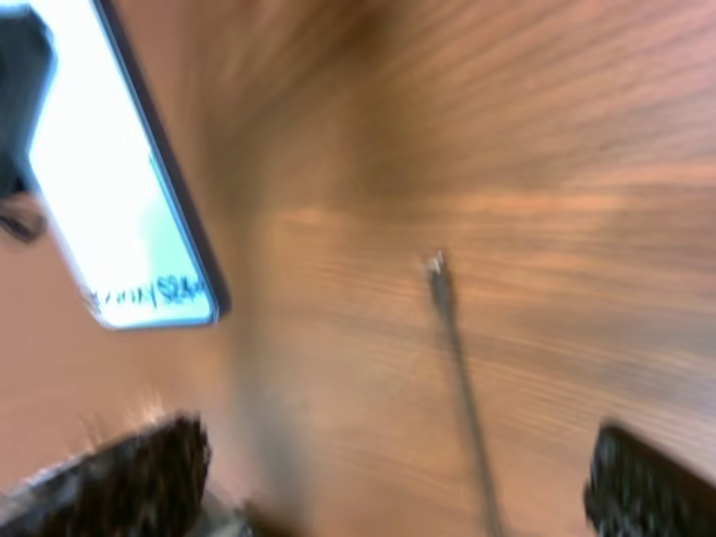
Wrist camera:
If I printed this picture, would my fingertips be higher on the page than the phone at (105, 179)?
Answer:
No.
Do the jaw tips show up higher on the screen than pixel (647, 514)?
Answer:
Yes.
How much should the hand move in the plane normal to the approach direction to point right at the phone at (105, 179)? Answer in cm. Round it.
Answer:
10 centimetres to the left / 3 centimetres up.
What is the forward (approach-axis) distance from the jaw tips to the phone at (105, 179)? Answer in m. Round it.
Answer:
Roughly 0.08 metres.
